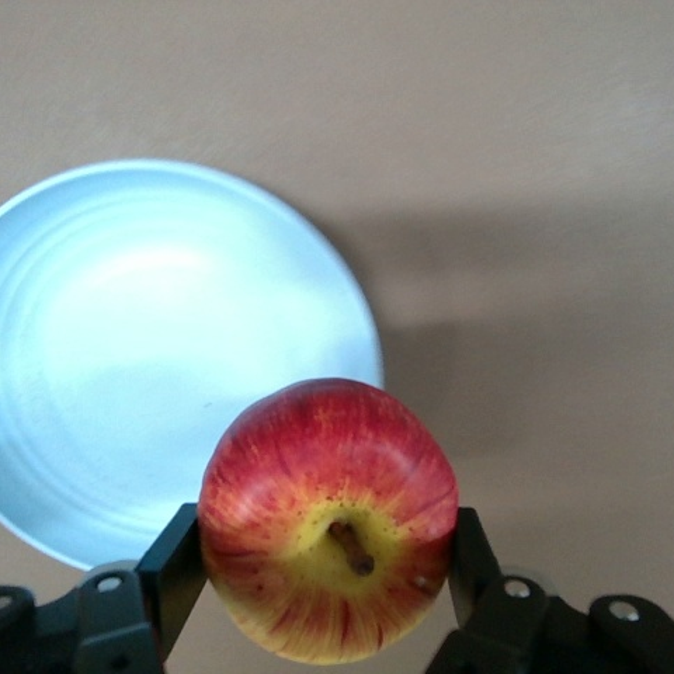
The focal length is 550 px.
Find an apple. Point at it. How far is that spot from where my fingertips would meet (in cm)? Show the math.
Where the fingertips would meet: pixel (328, 548), depth ~ 16.4 cm
Apple: pixel (327, 511), depth ~ 12.8 cm
Ahead = object depth - fingertip depth = 12.8 - 16.4 = -3.6 cm
Right of the fingertips ~ 0.2 cm
Down from the fingertips ~ -2.3 cm
Total distance = sqrt(ahead**2 + right**2 + down**2) = sqrt((-3.6)**2 + 0.2**2 + (-2.3)**2) = 4.3 cm
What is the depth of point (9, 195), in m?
0.244
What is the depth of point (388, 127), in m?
0.251
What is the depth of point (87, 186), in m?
0.228
